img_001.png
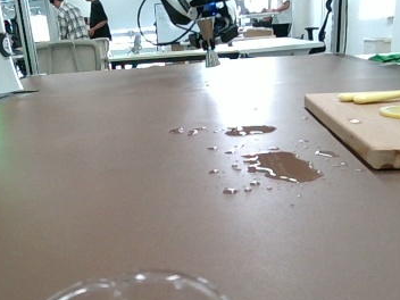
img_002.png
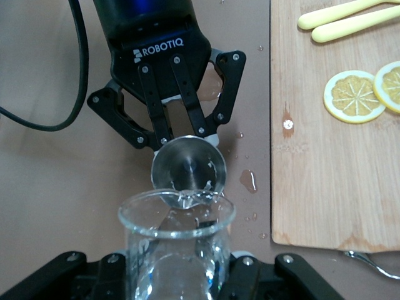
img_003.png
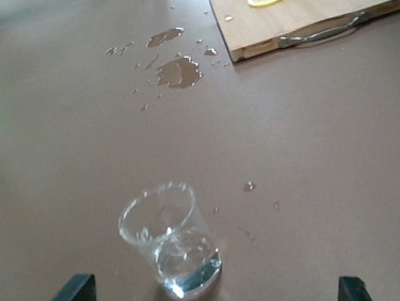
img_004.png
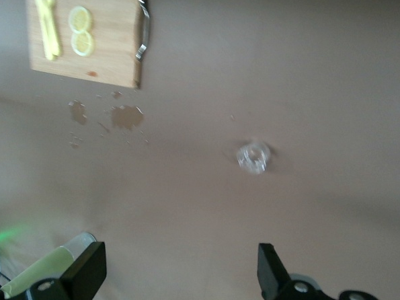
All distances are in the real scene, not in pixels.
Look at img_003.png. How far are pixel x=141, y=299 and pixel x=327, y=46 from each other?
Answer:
Straight line: 0.35 m.
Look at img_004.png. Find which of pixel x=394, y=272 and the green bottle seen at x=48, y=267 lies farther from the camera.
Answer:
The farther one is the green bottle seen at x=48, y=267.
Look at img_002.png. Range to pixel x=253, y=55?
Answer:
It's roughly 0.32 m from the lens.
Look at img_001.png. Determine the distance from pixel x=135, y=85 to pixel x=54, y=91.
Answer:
0.22 m
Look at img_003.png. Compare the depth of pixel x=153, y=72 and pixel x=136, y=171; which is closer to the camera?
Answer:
Pretty sure it's pixel x=136, y=171.
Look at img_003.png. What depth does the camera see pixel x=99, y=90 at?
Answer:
I'd say 0.58 m.
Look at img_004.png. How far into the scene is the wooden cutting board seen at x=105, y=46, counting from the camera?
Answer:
Roughly 0.57 m.
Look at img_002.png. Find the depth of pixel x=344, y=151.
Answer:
The depth is 0.23 m.
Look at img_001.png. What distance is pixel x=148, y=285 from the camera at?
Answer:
0.12 m.
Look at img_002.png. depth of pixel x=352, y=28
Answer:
The depth is 0.26 m.
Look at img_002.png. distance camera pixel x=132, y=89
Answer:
Looks like 0.18 m.
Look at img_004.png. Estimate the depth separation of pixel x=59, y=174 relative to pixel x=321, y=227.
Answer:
About 0.28 m further away.
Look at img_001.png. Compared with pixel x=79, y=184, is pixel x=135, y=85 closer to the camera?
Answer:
No
